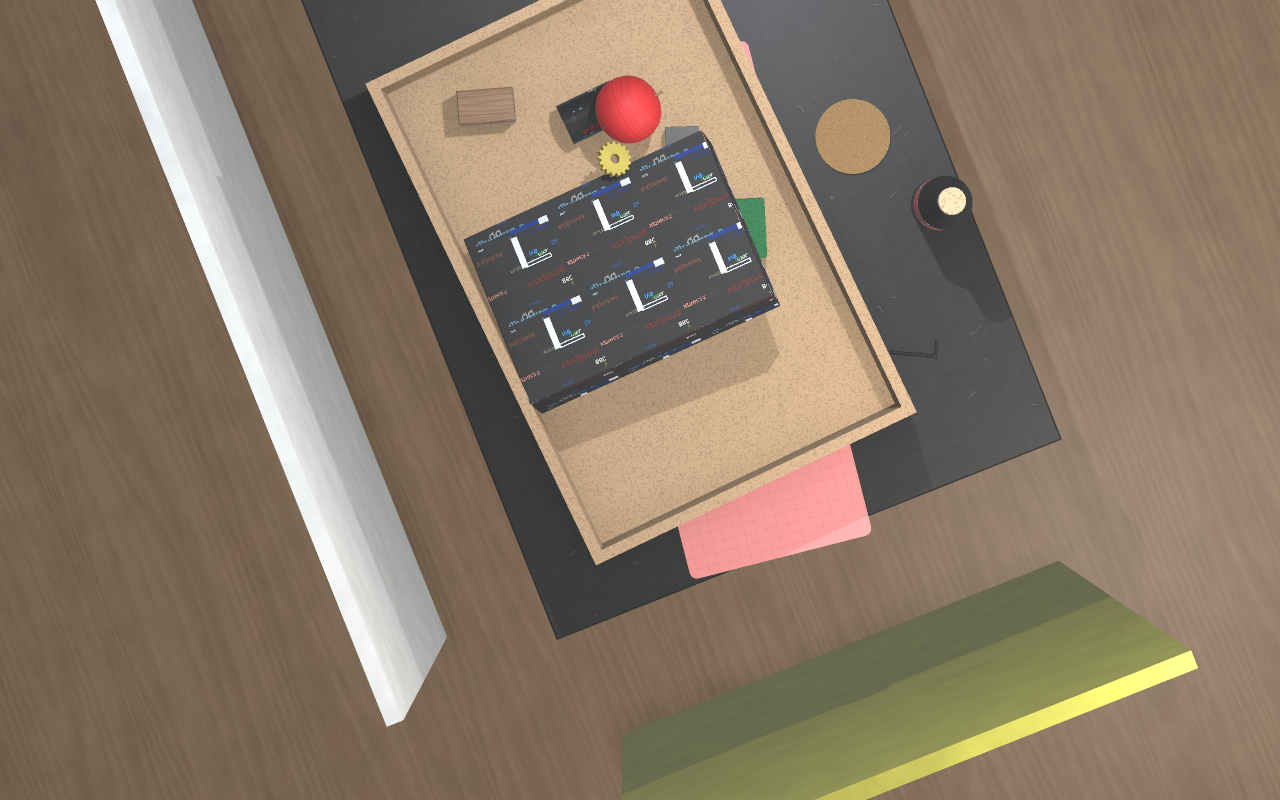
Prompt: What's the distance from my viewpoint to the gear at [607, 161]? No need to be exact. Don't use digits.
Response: four hundred sixty centimetres

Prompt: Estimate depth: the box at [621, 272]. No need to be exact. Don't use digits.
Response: four hundred fifty-nine centimetres

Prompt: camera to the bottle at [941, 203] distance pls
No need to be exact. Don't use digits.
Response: four hundred forty-seven centimetres

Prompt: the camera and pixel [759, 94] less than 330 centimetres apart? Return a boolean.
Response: false

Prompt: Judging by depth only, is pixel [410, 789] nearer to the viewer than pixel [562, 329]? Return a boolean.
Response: false

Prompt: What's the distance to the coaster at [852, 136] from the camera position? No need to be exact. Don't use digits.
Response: four hundred sixty-nine centimetres

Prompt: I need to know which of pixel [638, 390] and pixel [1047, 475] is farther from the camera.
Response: pixel [1047, 475]

